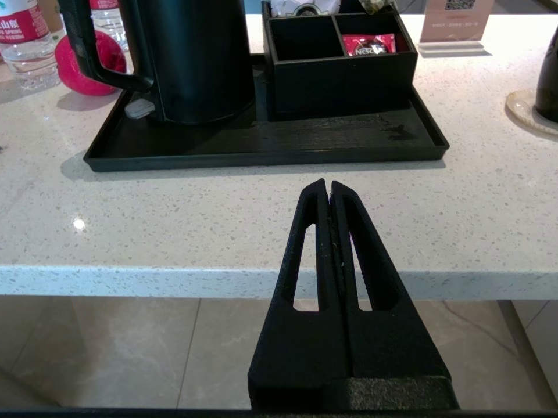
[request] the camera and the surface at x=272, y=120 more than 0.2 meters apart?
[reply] yep
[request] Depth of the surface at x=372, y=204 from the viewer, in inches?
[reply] 13.4 inches
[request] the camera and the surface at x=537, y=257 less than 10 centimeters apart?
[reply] nope
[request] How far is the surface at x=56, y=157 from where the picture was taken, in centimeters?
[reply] 40.3 centimeters
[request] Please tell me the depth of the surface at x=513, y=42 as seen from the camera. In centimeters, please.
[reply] 56.9 centimeters
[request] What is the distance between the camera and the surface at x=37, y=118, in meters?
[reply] 0.465 meters
